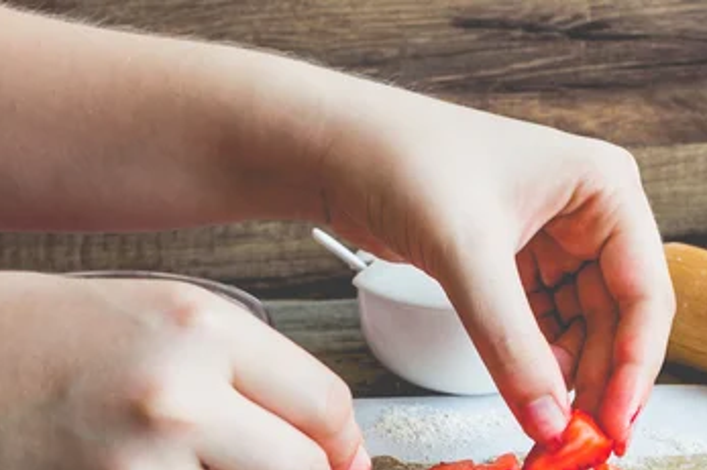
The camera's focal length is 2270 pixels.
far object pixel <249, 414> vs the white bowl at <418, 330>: the white bowl at <418, 330>
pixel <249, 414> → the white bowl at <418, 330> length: 0.34 metres
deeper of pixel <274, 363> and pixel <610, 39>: pixel <610, 39>
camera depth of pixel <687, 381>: 1.09 metres
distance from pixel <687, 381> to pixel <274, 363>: 0.41 metres
